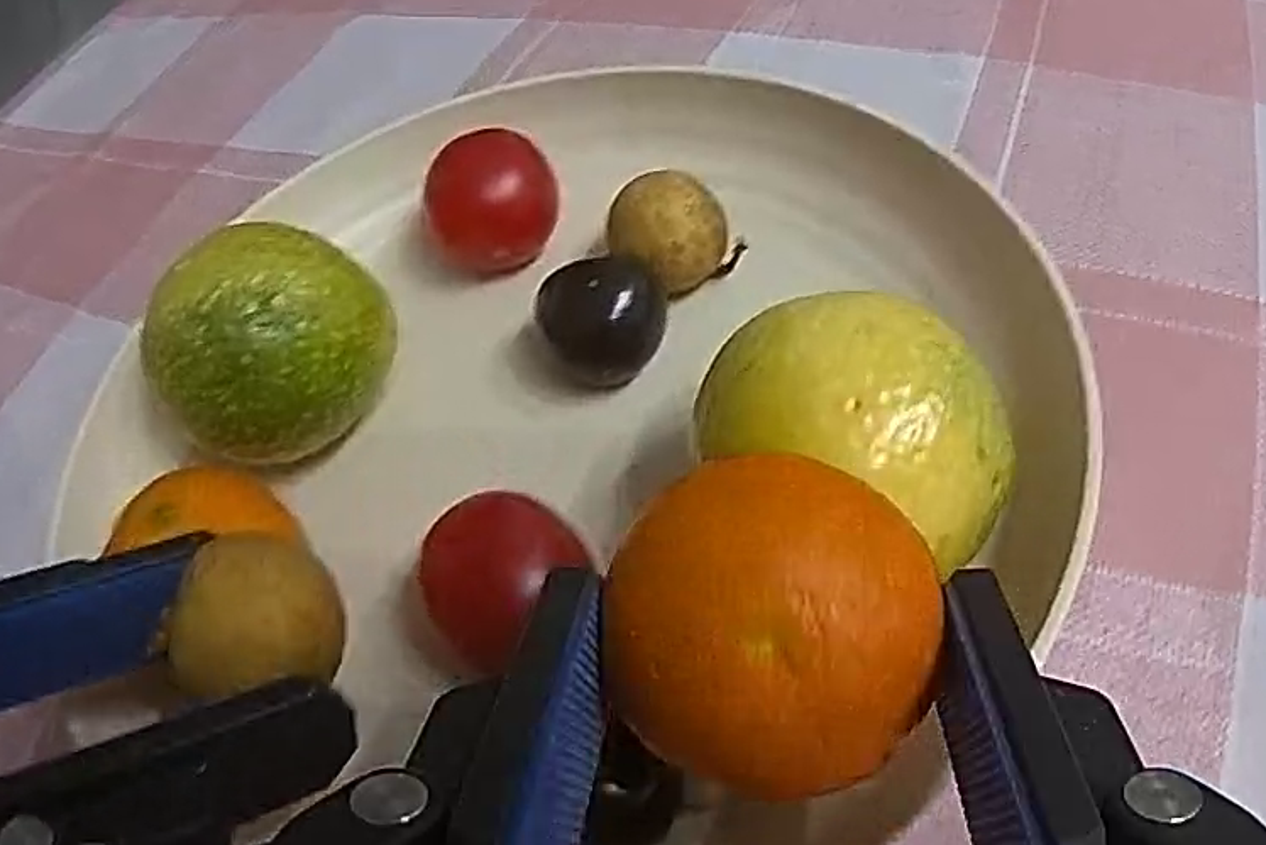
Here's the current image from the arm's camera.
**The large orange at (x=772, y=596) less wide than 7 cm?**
Yes

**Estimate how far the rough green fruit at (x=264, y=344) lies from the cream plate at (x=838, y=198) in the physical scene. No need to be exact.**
About 12 cm

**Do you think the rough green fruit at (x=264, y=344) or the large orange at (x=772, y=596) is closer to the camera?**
The large orange

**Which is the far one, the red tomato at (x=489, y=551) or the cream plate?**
The cream plate

